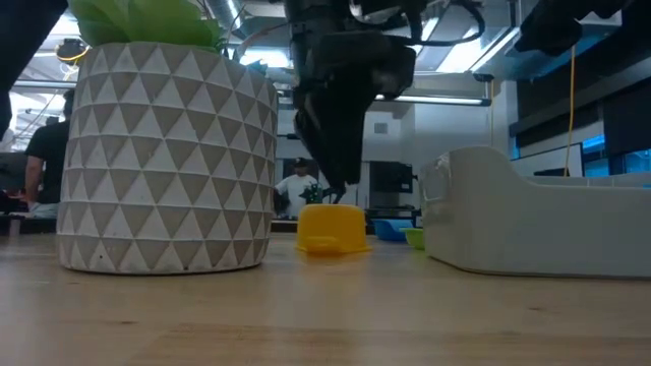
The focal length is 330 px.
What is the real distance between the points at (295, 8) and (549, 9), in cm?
24.3
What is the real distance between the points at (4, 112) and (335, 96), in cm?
39.5
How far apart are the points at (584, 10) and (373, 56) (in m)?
0.243
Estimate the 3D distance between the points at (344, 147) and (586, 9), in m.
0.269
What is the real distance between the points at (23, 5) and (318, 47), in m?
0.359
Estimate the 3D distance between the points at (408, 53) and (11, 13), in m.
0.411
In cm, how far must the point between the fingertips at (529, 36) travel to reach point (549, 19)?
2.6
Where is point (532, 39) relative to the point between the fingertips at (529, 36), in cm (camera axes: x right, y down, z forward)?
1.6, -0.6, 2.1
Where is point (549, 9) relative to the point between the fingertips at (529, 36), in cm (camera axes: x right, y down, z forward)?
0.3, -1.4, -2.6
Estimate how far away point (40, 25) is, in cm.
37.4
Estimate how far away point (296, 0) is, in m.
0.292
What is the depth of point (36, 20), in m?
0.368
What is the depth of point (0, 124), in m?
0.385
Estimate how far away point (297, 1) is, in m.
0.292
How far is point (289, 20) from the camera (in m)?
0.304
